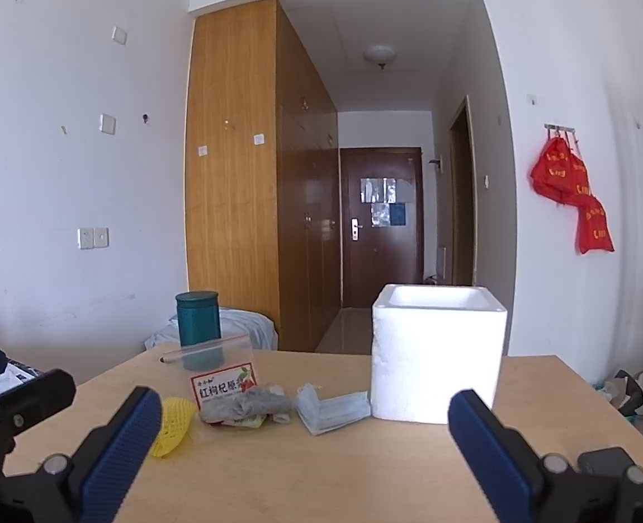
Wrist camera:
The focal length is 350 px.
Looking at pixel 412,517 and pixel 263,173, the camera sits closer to pixel 412,517.
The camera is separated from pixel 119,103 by 1.31m.
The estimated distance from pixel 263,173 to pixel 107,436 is 1.86m.
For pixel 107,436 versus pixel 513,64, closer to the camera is pixel 107,436.
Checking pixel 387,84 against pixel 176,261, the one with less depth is pixel 176,261.
